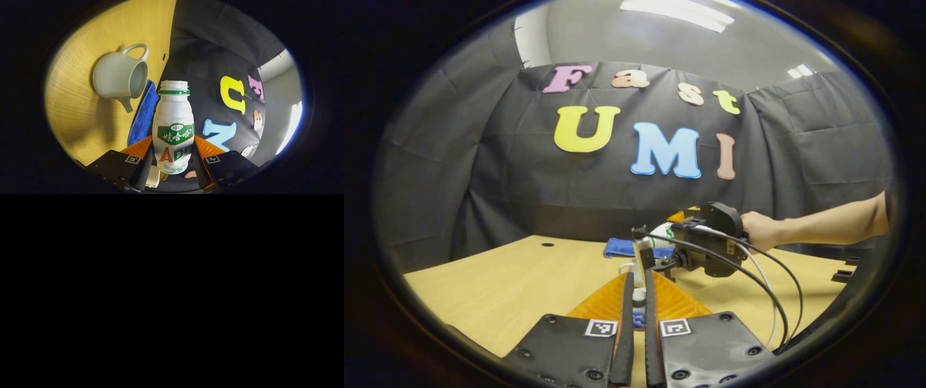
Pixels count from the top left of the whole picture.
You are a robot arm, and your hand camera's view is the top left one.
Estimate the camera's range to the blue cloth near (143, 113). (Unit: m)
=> Around 0.334 metres
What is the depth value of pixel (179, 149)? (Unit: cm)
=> Around 8.9 centimetres
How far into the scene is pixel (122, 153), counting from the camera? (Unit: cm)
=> Around 6.1 centimetres
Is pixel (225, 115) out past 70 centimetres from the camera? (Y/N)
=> N
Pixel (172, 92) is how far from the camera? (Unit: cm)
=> Around 9.3 centimetres
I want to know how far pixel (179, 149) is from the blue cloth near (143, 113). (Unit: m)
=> Around 0.278 metres
